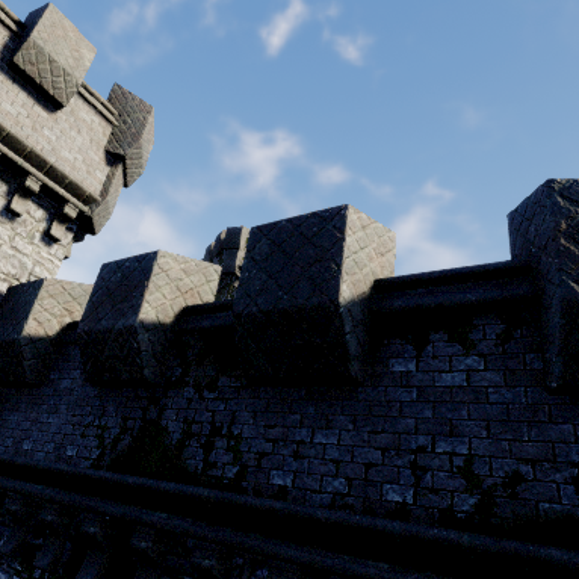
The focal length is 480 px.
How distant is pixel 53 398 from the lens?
25.6 ft

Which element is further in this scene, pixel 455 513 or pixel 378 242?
pixel 378 242

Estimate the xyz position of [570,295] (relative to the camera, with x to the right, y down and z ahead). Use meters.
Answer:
(2.17, 0.04, 4.12)

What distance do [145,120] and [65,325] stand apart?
5.99 meters

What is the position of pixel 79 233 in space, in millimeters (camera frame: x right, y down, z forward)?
(-5157, -1374, 11234)

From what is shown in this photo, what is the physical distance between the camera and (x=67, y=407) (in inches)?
295

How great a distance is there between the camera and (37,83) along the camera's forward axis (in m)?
9.57

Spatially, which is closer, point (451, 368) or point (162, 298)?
point (451, 368)

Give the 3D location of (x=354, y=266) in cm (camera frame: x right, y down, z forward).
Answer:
(67, -25, 531)

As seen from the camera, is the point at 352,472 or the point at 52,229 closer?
the point at 352,472

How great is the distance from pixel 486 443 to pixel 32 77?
10.4 meters

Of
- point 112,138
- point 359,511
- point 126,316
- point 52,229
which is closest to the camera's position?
point 359,511

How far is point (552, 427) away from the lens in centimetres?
421

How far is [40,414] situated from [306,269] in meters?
5.55

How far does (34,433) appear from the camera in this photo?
7.62 metres

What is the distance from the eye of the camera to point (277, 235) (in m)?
5.78

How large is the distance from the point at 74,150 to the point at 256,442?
8.35 m

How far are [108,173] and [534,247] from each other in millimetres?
9565

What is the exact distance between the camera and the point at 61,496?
22.0ft

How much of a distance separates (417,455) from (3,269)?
8588mm

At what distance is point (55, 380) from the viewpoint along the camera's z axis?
802 centimetres

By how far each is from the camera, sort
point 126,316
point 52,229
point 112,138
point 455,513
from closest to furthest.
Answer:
point 455,513 < point 126,316 < point 52,229 < point 112,138

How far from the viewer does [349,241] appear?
5.30 meters
